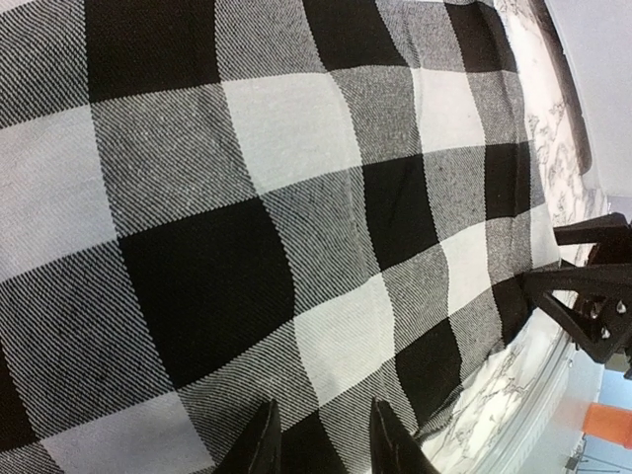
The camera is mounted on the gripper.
camera to point [109, 118] distance pls
Use cm. No need to be exact. Number only.
7

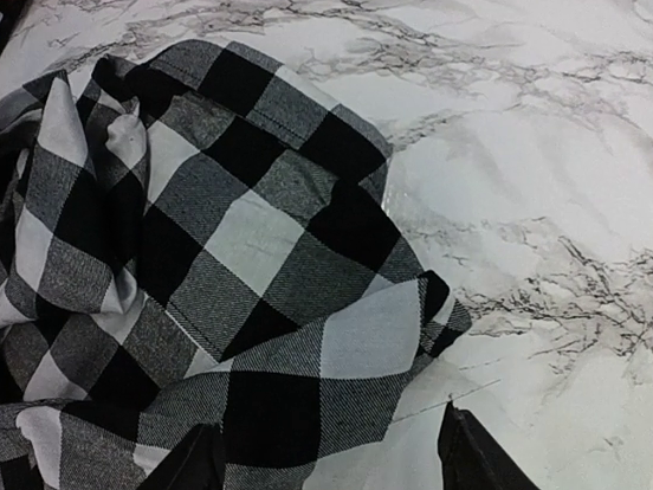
camera to point [461, 78] distance pls
Use cm. No need to be exact. Number only.
22

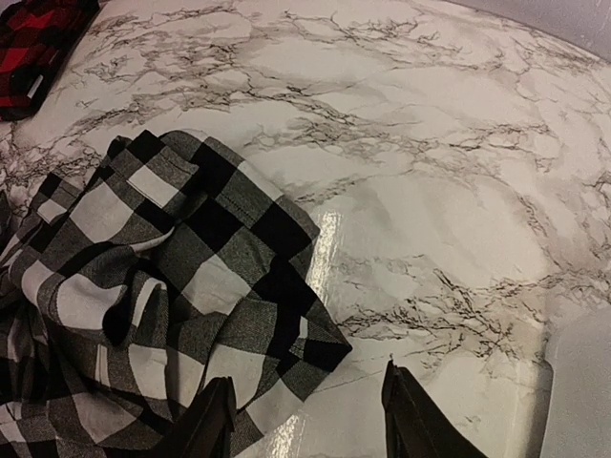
camera to point [242, 261] distance pls
Use cm. No need to be exact. Number only.
22

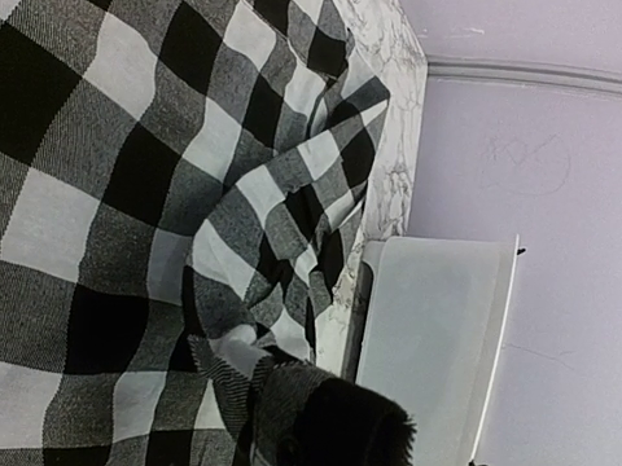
camera to point [40, 293] distance pls
Use cm. No need to be exact. Number only.
15

